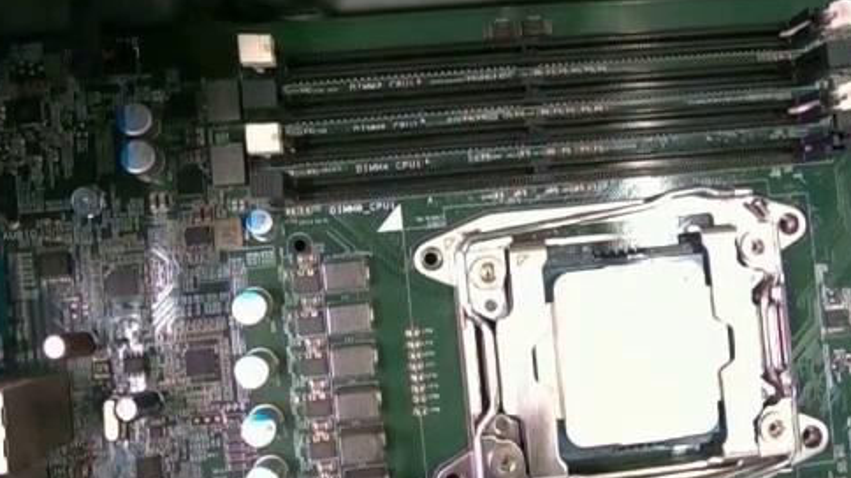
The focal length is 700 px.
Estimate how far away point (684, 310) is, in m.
0.171
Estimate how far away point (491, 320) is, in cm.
17.0
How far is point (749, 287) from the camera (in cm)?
17.4
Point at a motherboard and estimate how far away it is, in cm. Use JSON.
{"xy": [350, 273], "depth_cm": 16.5}
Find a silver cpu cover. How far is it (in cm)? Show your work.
Location: (623, 324)
Edge pixels: (464, 368), (787, 335)
Size in the image = √((787 - 464)² + (368 - 335)²) = 325 px
Actual size ≈ 8.2 cm
Depth = focal length · actual size / size in the image = 700 · 8.2 / 325 = 17.7 cm
